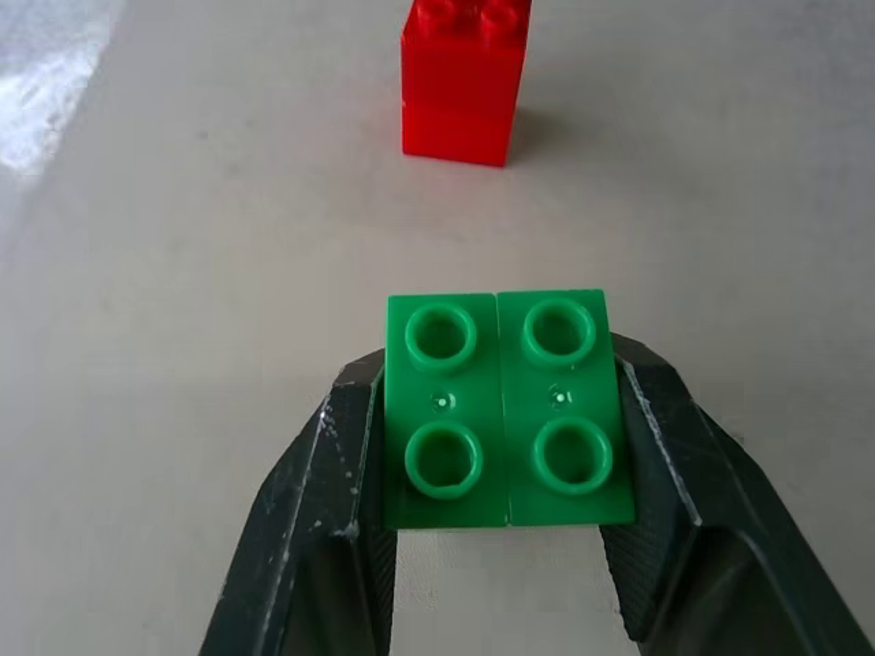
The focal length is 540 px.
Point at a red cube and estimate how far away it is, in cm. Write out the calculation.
Location: (464, 77)
Edge pixels: (401, 71), (518, 84)
Size in pixels = sqrt((518 - 401)^2 + (84 - 71)^2) = 118 px
Real size: about 3.1 cm
Distance = focal length * real size / size in pixels = 540 * 3.1 / 118 = 14.2 cm
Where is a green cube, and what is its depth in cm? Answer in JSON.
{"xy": [506, 407], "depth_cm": 7.6}
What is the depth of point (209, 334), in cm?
13.0
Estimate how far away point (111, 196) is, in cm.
15.0
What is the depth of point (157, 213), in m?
0.15
